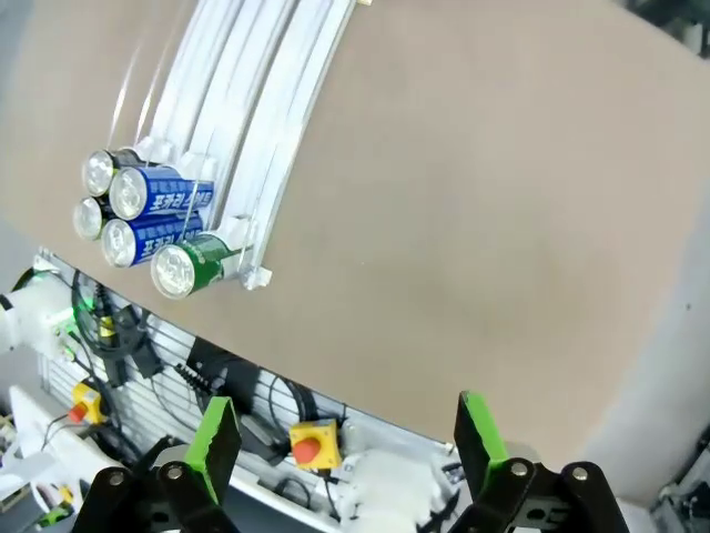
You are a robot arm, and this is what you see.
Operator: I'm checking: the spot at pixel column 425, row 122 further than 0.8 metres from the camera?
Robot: No
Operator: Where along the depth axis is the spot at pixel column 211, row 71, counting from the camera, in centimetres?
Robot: 44.1
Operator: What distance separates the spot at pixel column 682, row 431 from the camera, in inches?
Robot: 50.3
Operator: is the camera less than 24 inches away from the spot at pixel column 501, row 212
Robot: Yes
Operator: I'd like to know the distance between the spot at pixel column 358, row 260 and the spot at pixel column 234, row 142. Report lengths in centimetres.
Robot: 20.7
